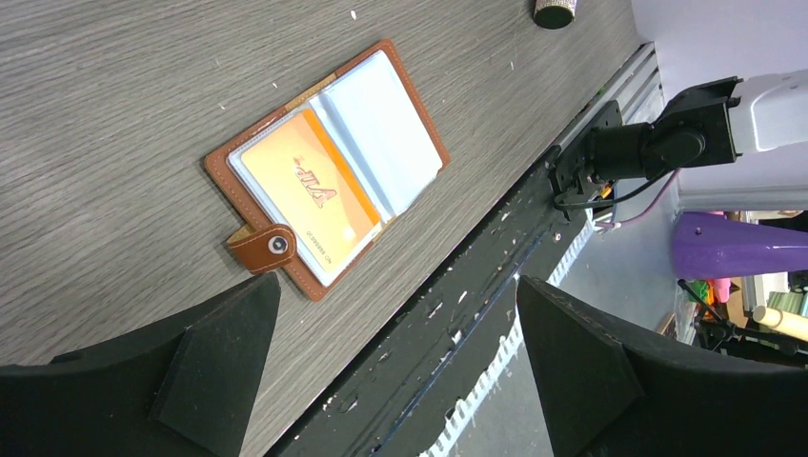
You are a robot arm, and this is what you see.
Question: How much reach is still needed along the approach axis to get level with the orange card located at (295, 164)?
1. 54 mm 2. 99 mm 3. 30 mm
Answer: 2.

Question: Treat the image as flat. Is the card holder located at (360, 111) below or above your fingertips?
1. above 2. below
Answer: 1.

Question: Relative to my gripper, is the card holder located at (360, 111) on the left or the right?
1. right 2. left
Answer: 2.

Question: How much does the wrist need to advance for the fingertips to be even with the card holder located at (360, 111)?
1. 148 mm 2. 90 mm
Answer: 1.

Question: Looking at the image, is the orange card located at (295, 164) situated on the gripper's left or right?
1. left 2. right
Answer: 1.

